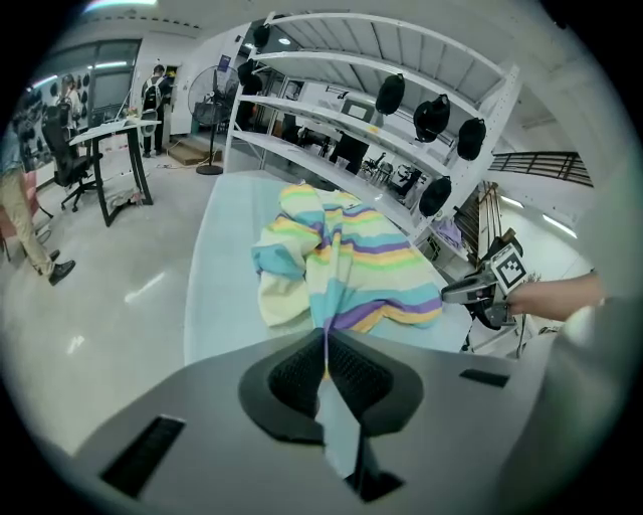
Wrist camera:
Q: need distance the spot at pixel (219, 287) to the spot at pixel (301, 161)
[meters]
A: Straight line: 1.172 m.
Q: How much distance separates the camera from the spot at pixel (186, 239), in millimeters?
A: Around 886 mm.
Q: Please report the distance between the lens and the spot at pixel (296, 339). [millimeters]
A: Close to 93 mm.
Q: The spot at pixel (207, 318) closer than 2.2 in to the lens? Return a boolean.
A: False
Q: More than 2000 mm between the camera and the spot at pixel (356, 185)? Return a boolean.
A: False
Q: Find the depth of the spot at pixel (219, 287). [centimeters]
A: The depth is 16.1 cm.
